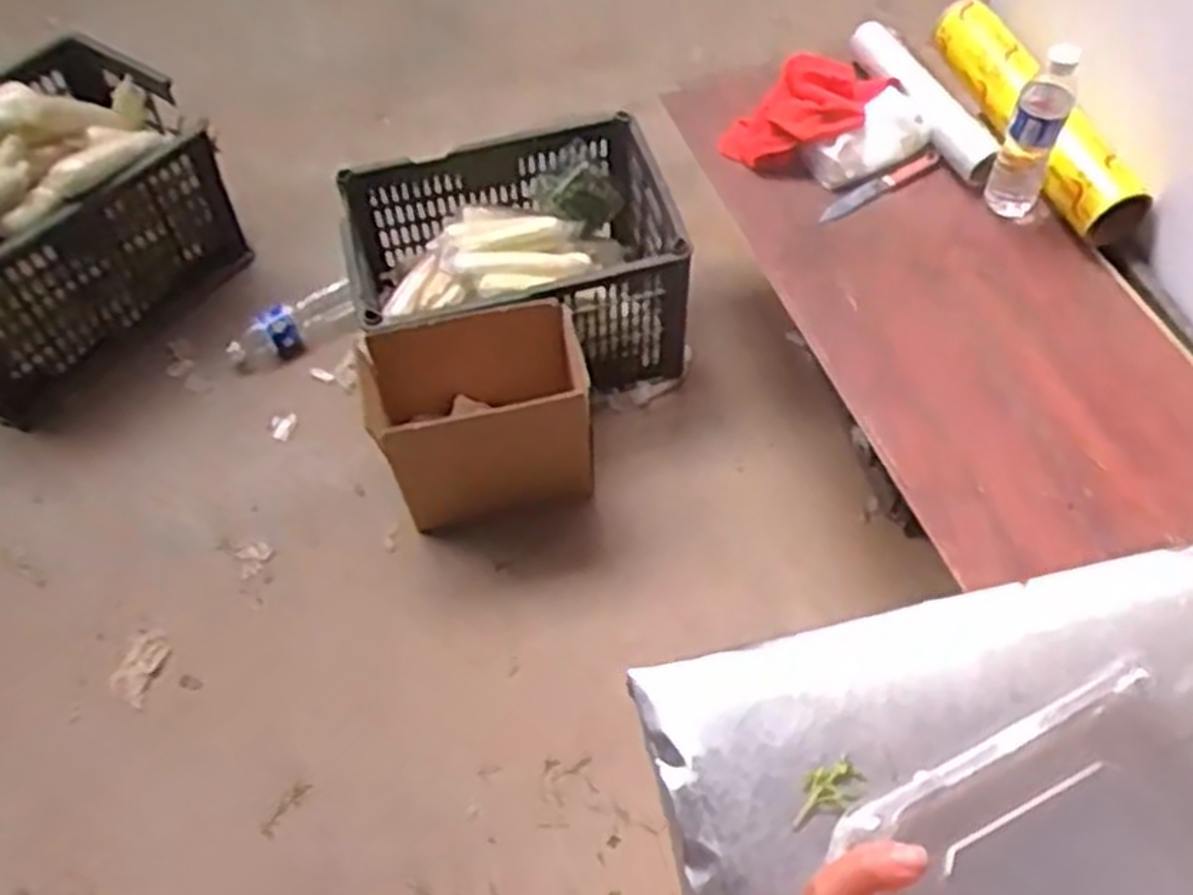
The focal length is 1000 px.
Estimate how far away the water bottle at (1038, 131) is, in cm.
120.0
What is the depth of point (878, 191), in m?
1.315
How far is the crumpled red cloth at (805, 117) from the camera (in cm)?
136.6
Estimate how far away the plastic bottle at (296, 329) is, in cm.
158.9
